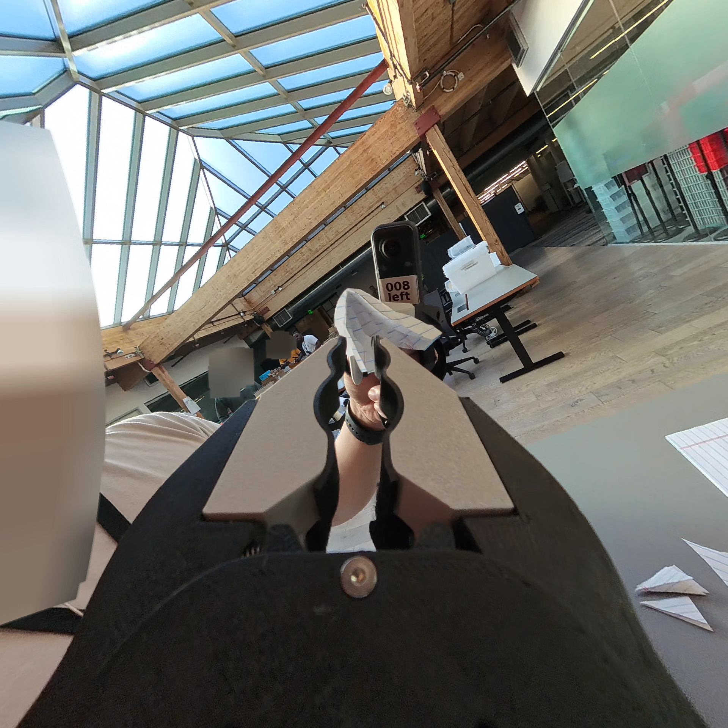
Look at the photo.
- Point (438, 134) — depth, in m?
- Its depth is about 4.435 metres.
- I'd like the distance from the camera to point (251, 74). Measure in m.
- Somewhere near 4.735 metres.
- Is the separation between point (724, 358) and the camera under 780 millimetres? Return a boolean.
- false
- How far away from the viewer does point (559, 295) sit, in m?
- Approximately 3.966 metres.
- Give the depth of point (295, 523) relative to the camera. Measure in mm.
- Roughly 68 millimetres.
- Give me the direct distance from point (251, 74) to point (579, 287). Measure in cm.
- Looks like 574.0 centimetres.
